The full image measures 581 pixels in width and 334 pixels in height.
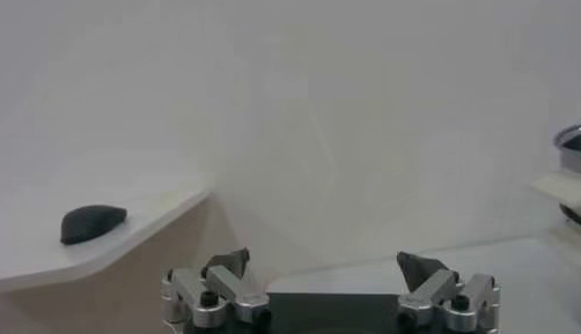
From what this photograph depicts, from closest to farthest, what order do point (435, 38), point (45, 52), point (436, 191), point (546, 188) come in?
point (546, 188)
point (435, 38)
point (436, 191)
point (45, 52)

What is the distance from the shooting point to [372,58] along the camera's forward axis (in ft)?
2.077

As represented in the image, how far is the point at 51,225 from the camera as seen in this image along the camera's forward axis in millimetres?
740

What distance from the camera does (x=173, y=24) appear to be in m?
0.678

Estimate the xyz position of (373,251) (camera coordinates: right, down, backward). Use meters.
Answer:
(0.156, 0.159, -0.710)

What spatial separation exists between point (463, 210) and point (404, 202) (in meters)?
0.104

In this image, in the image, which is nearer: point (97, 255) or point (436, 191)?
point (97, 255)

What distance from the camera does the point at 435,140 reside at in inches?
25.36

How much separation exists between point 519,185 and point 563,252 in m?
0.304

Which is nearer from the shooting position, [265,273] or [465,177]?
[465,177]

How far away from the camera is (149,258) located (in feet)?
2.636

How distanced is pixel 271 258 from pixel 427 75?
44.5cm

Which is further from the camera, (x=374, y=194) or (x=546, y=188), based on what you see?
(x=374, y=194)

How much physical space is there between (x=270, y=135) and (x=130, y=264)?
41.5 cm

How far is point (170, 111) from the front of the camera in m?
0.716

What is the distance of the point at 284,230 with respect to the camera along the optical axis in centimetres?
73.4

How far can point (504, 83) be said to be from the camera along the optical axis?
60.5 cm

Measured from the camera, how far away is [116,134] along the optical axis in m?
0.745

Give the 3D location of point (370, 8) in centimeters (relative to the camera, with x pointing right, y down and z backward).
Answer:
(13.3, -26.0, -61.6)

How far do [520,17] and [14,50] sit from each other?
0.894 meters

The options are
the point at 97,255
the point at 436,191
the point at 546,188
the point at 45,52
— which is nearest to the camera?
the point at 546,188

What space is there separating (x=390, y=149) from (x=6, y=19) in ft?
2.429

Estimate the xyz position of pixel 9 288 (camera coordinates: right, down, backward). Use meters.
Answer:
(-0.334, 0.145, -0.468)
